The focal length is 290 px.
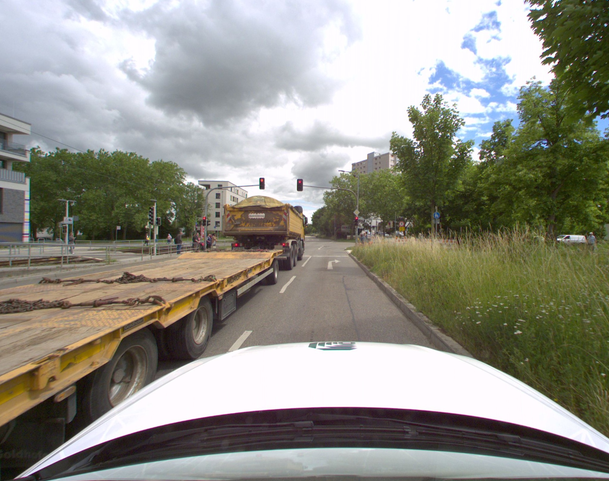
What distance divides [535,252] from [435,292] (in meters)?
4.63

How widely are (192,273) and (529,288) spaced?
5.02m

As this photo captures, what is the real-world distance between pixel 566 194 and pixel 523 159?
523cm

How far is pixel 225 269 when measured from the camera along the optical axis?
5.28 metres

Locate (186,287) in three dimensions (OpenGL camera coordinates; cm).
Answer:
(-139, -54, -355)

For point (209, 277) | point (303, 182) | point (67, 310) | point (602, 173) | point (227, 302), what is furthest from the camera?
point (303, 182)

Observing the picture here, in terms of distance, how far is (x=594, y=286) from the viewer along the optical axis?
13.7ft

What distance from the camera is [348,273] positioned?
11315 millimetres

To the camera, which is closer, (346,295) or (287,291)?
(346,295)

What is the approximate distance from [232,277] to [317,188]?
20936mm

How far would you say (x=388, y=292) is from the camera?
7.10m

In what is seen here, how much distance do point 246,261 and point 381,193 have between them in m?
54.6

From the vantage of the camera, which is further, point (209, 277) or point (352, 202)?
point (352, 202)

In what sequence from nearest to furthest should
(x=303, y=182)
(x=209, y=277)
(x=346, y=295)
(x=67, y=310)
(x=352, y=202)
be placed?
(x=67, y=310) < (x=209, y=277) < (x=346, y=295) < (x=303, y=182) < (x=352, y=202)

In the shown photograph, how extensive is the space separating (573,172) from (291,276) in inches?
700

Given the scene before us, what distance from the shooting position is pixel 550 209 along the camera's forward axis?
1606 centimetres

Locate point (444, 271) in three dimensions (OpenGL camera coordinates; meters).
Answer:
(2.85, -0.62, -5.61)

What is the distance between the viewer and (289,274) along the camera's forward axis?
431 inches

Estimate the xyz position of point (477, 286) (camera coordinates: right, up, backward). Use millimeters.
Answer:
(2509, -654, -3974)

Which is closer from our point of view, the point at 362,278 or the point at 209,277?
the point at 209,277

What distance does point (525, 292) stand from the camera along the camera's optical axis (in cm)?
343

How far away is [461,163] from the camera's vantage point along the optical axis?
10676 millimetres

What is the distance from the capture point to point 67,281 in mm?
4271
